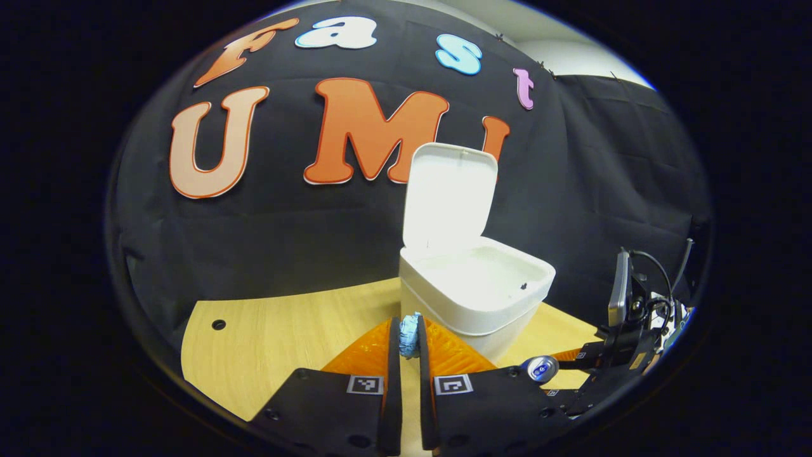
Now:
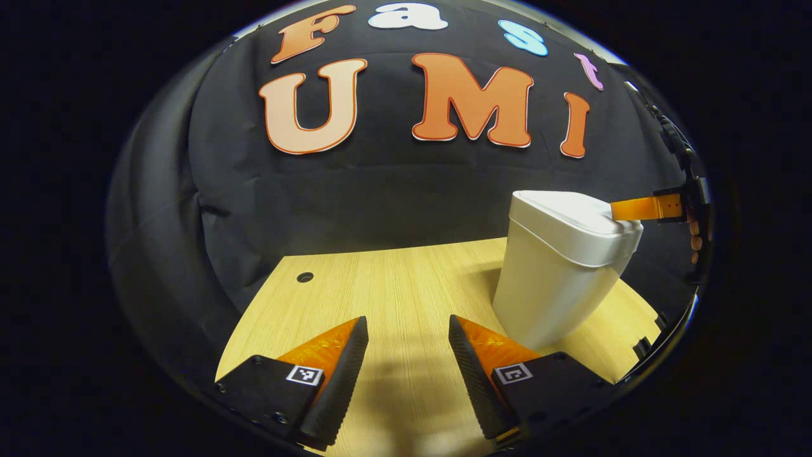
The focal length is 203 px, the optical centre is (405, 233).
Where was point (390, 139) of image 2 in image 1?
[283, 182]
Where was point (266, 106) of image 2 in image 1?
[173, 140]
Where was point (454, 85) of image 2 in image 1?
[355, 117]
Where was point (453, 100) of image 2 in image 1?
[351, 135]
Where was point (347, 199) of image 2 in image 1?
[243, 247]
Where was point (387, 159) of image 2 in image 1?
[277, 205]
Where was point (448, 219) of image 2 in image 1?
[347, 263]
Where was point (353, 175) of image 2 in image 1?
[245, 222]
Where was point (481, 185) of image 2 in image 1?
[381, 226]
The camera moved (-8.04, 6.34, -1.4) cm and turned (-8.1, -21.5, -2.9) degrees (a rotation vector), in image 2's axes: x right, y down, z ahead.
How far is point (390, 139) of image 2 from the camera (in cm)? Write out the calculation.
In image 1: (283, 182)
Lens distortion: too large to triangulate
Estimated depth ~ 44.5 cm
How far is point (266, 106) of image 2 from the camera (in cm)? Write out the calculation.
In image 1: (173, 140)
Lens distortion: too large to triangulate
Estimated depth ~ 32.2 cm
